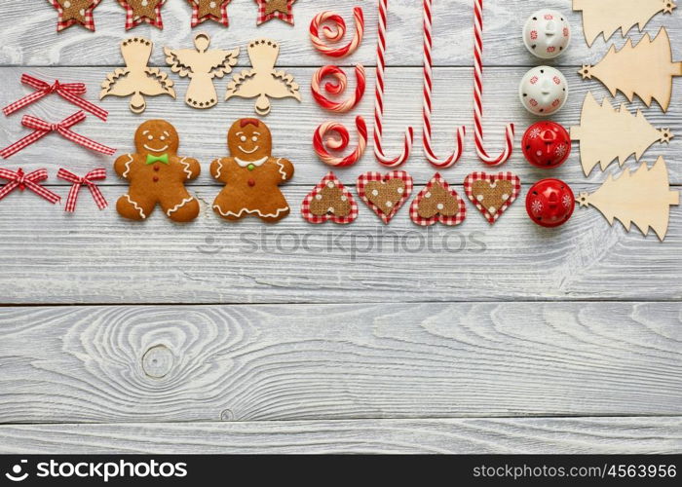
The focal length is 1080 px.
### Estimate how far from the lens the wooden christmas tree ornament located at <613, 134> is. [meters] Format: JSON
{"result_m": 1.096}

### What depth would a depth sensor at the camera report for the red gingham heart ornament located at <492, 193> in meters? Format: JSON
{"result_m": 1.095}

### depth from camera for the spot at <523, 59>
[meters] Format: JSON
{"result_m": 1.098}

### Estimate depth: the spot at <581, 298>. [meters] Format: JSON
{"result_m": 1.099}

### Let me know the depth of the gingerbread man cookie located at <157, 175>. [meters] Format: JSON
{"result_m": 1.088}

